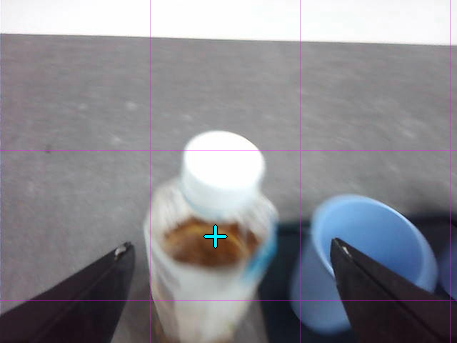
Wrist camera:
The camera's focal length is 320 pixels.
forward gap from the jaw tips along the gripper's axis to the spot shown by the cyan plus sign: 1.1 cm
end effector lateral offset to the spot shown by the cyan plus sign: 0.9 cm left
